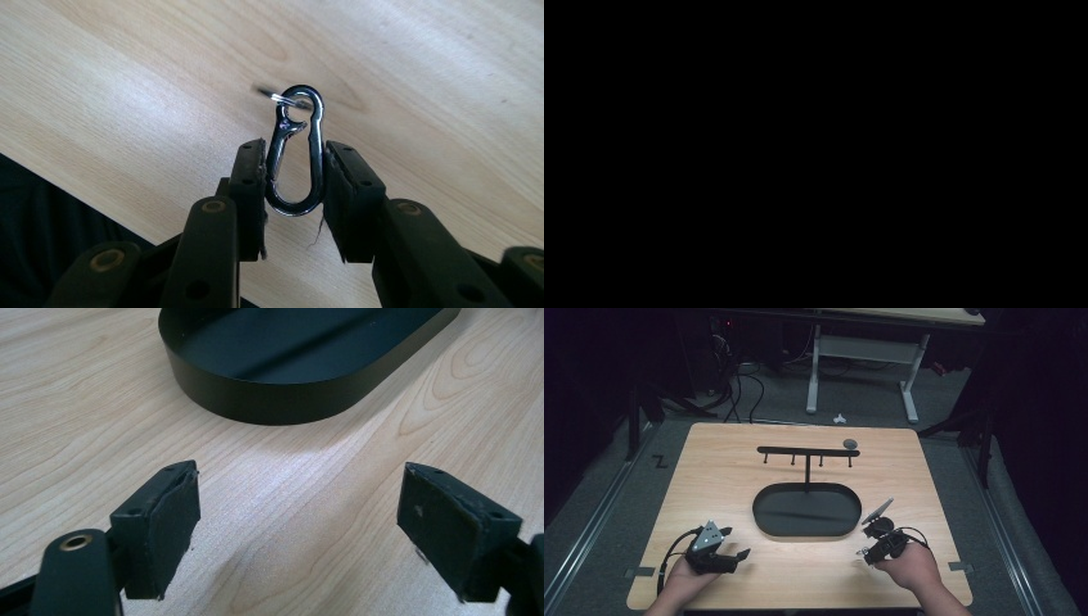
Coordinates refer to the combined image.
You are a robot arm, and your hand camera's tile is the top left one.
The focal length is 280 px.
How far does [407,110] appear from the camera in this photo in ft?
0.474

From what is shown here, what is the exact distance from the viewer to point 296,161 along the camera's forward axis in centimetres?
15.4

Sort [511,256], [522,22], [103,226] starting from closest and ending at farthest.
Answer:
[511,256], [522,22], [103,226]

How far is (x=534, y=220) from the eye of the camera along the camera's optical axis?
0.492ft

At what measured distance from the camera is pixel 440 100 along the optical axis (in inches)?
5.59

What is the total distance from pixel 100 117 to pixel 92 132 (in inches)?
0.42

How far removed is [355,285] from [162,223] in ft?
0.401

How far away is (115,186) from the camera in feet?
0.544

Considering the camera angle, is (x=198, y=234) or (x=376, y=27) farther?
(x=376, y=27)

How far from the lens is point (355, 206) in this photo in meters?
0.077

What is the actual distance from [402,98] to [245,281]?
5.47 inches

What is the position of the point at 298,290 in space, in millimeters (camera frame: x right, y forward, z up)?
(17, 170, -83)

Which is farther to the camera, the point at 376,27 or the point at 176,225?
the point at 176,225

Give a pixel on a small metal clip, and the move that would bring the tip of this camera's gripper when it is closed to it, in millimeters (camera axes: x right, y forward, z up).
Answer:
(296, 154), offset (5, 41, 8)

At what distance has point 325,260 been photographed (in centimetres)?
16.4

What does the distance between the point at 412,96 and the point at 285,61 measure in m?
0.068

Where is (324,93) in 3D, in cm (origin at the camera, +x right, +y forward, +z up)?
(2.8, 14.6, 3.2)

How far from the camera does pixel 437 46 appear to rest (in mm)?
137
